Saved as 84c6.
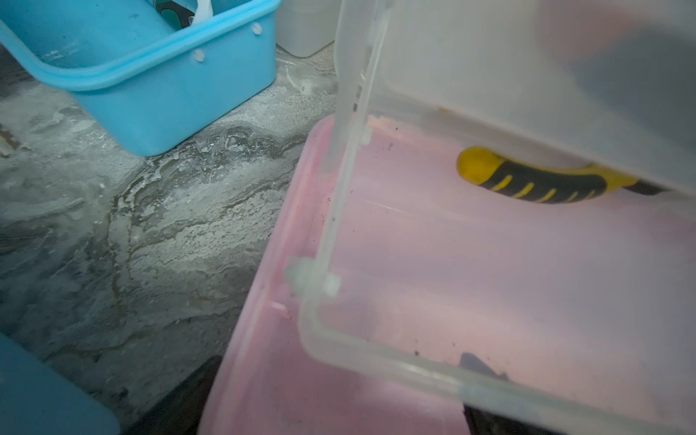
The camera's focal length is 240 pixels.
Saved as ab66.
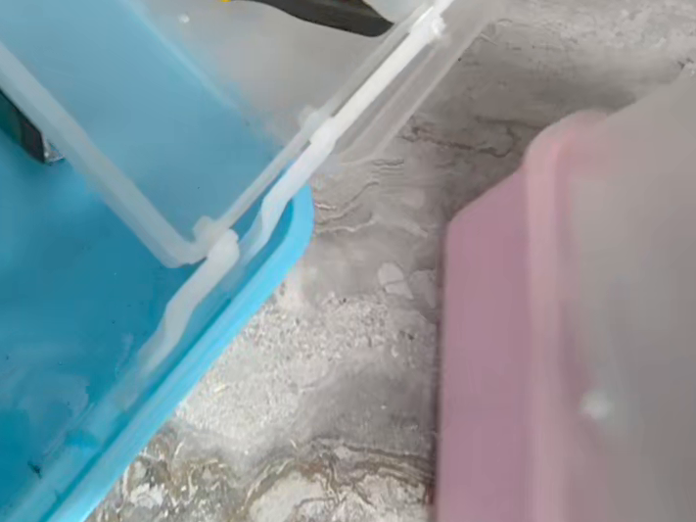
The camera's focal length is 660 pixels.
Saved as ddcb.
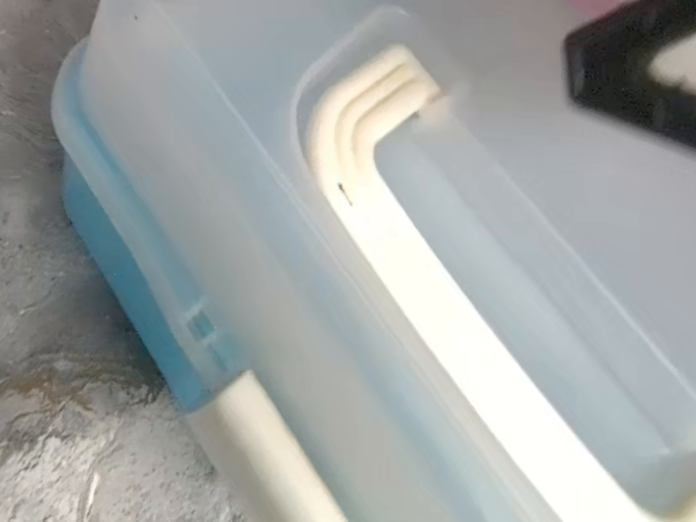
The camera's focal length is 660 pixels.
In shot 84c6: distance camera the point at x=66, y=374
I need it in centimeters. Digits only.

12.2

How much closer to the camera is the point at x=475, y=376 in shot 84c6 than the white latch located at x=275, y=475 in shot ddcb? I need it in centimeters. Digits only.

9.7

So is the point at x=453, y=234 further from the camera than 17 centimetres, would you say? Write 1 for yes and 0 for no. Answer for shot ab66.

1

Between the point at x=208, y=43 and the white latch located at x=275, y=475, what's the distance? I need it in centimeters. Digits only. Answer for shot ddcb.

10.6

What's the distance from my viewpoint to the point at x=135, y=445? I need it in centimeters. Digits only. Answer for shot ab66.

17.9

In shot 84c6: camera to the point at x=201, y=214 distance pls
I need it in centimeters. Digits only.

16.4

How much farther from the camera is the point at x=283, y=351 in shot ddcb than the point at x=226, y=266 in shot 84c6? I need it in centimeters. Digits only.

2.3

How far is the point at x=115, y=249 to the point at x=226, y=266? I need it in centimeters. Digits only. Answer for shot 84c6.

6.7

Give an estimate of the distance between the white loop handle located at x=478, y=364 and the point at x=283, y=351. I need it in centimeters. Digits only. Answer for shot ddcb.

4.5

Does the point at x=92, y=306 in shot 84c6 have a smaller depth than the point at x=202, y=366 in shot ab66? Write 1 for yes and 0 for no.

1

